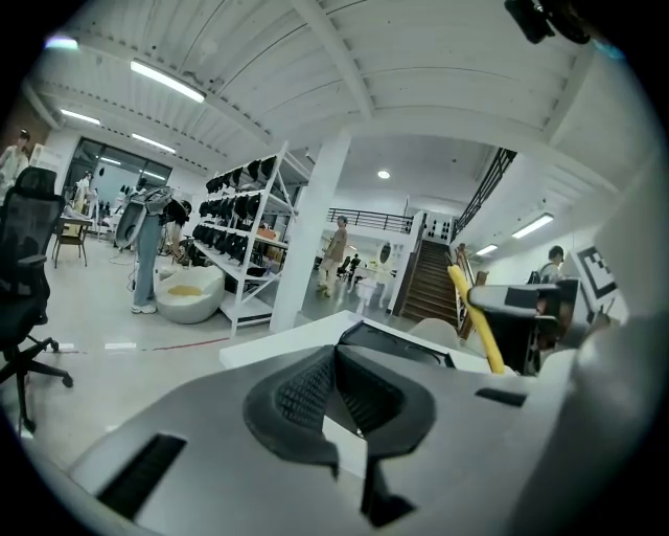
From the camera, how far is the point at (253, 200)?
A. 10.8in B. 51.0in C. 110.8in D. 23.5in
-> B
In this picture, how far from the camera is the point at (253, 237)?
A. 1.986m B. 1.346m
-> B
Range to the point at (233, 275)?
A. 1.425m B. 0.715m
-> A
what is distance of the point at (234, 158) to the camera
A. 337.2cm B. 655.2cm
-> A
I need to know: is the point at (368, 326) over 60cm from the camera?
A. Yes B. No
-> B
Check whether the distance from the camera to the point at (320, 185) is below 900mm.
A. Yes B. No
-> B
